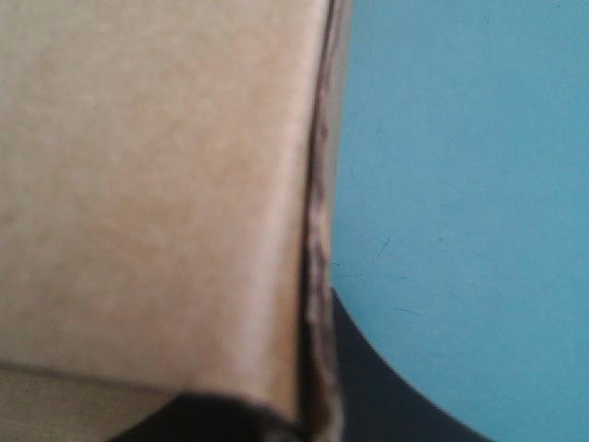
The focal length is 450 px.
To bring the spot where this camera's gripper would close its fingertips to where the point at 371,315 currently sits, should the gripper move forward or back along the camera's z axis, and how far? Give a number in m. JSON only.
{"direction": "forward", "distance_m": 0.181}

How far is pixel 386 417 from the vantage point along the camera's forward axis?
6.6cm

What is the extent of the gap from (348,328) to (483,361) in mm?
243

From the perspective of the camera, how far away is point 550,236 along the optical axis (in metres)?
0.308

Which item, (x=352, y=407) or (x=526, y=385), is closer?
(x=352, y=407)

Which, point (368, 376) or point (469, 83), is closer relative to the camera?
point (368, 376)

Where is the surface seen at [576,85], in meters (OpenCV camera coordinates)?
(0.200, -0.081, 0.325)

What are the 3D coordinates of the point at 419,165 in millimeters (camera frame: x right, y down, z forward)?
(88, -24, 319)

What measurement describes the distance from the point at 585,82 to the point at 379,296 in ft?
0.693

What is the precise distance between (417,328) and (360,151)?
126mm

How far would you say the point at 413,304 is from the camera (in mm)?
303

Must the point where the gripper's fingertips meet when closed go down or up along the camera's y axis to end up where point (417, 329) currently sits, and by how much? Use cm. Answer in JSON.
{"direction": "down", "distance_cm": 5.3}

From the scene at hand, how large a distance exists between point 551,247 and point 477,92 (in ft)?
0.386

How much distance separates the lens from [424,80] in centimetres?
33.0

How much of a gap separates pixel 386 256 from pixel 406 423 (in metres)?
0.250

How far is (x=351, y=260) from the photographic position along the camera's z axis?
310 mm

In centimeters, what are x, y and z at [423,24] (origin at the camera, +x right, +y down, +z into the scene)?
(9.6, -12.9, 33.8)

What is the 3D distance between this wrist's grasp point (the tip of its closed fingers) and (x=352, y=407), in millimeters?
53

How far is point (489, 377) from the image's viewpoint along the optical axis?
294mm

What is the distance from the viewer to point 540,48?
331 millimetres

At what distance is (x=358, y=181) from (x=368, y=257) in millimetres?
53

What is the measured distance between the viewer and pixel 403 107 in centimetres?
32.7

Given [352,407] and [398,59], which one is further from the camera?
[398,59]

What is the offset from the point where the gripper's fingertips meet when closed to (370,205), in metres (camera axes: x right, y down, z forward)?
(0.052, -0.028, 0.193)

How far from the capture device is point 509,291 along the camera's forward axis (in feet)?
0.993
